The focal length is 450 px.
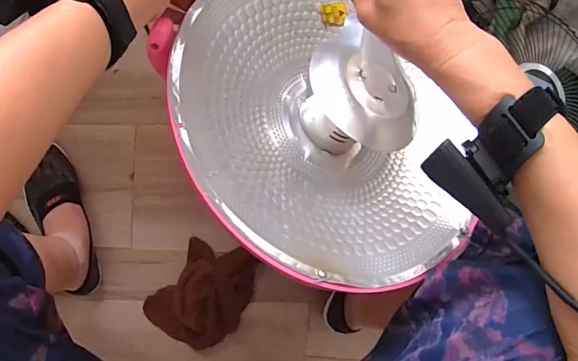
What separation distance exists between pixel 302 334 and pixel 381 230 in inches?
14.77

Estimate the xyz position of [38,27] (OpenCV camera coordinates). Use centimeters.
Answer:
(-13.2, -9.0, 20.9)

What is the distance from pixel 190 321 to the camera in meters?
0.641

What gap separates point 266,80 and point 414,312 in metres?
0.270

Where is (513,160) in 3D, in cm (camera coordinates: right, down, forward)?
(13.9, -1.6, 25.0)

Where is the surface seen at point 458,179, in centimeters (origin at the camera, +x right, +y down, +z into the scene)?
(11.4, -0.4, 28.4)

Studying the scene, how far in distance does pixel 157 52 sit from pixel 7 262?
22.0cm

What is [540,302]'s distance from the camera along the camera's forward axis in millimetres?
277

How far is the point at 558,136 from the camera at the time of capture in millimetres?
232

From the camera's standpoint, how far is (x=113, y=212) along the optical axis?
2.166 feet

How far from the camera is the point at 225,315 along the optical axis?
662mm

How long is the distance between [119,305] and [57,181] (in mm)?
226

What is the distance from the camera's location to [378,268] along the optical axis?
1.305ft

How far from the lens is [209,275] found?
2.114 feet

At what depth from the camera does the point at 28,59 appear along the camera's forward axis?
0.192m

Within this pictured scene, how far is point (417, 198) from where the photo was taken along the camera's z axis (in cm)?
46.2
